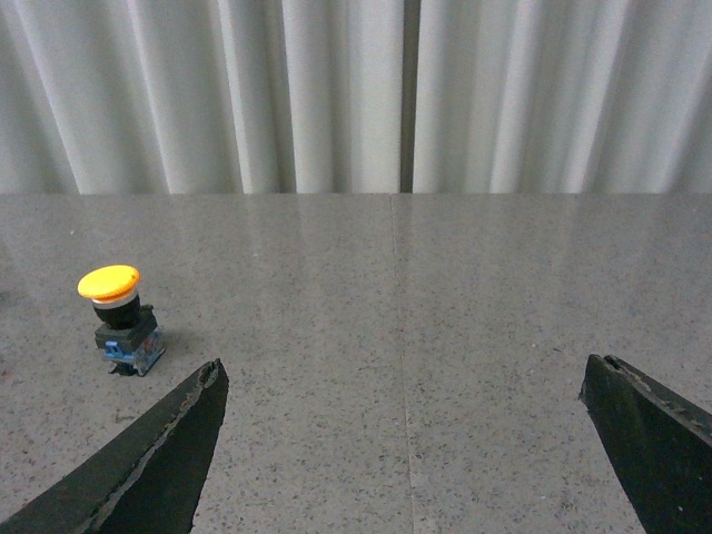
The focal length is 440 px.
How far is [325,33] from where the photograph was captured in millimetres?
585

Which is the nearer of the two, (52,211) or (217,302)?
(217,302)

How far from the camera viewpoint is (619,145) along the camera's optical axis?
2.157 feet

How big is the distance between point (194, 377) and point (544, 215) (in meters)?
0.579

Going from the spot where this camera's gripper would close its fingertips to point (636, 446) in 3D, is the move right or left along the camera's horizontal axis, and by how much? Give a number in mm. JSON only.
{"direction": "right", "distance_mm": 46}

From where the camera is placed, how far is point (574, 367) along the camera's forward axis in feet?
1.102

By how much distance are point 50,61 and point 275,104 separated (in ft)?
0.973

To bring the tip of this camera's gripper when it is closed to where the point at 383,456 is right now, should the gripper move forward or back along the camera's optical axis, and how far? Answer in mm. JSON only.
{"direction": "forward", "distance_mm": 169}

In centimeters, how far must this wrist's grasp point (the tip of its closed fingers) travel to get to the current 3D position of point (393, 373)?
23.8

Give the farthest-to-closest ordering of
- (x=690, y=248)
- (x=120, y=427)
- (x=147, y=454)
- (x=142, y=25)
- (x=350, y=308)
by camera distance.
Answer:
(x=142, y=25)
(x=690, y=248)
(x=350, y=308)
(x=120, y=427)
(x=147, y=454)

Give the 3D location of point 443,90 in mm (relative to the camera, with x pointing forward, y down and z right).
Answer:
(605, -249, 119)

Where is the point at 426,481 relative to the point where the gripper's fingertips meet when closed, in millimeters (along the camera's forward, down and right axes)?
(155, 99, 33)

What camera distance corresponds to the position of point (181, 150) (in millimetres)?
655

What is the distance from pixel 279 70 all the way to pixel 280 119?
2.66 inches

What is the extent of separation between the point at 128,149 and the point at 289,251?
0.372 m

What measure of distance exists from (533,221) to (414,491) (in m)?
0.417

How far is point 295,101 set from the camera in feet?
2.029

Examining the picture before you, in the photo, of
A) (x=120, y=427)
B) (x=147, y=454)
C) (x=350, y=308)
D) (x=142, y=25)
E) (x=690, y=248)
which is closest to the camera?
(x=147, y=454)

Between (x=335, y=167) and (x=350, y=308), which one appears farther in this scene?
(x=335, y=167)

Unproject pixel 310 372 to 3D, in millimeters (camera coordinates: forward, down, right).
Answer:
(334, 75, -34)

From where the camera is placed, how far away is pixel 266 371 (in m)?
0.334

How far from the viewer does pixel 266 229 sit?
1.813 feet

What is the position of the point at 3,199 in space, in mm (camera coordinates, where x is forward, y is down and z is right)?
(646, -107, -520)

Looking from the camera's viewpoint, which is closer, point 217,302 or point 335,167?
point 217,302

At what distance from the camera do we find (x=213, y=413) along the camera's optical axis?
0.091 metres

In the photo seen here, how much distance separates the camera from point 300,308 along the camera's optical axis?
0.403 metres

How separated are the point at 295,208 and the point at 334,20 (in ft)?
0.830
